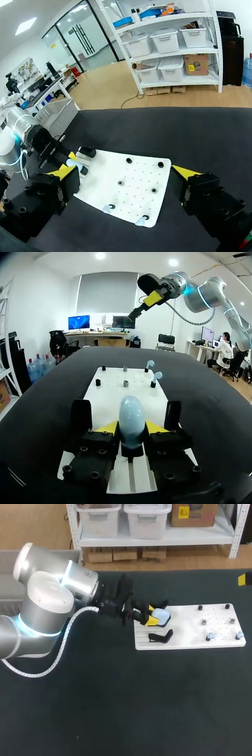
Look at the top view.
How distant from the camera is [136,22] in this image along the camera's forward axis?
1037 mm

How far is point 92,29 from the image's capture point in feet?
9.114

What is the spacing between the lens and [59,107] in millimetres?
664

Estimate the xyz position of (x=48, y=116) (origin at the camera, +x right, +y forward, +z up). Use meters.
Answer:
(-0.520, 0.728, 0.064)

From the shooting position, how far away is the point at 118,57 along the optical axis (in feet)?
11.073

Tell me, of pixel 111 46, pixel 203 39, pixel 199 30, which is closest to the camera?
pixel 199 30

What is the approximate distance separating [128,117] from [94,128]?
138 mm

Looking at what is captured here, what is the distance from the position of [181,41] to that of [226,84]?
858mm

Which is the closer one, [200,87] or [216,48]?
[216,48]

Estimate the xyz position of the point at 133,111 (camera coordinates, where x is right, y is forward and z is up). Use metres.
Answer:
(0.026, 0.440, 0.051)

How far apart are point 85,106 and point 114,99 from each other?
664 millimetres

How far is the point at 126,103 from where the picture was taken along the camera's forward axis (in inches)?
72.70

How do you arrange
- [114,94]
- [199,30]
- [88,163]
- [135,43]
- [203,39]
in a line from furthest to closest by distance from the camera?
[114,94] → [135,43] → [203,39] → [199,30] → [88,163]

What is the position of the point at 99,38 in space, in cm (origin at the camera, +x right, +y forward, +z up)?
(-77.6, 299.8, 258.1)

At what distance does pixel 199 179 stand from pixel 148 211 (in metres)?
0.195

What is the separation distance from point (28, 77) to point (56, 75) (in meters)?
1.394

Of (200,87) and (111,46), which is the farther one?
(111,46)

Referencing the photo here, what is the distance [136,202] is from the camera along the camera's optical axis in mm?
228

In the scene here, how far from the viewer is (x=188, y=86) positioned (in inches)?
60.81

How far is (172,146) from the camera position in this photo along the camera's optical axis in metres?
0.290

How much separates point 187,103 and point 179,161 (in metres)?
1.324

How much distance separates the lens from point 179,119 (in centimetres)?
33.6

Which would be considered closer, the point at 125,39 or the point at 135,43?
the point at 135,43
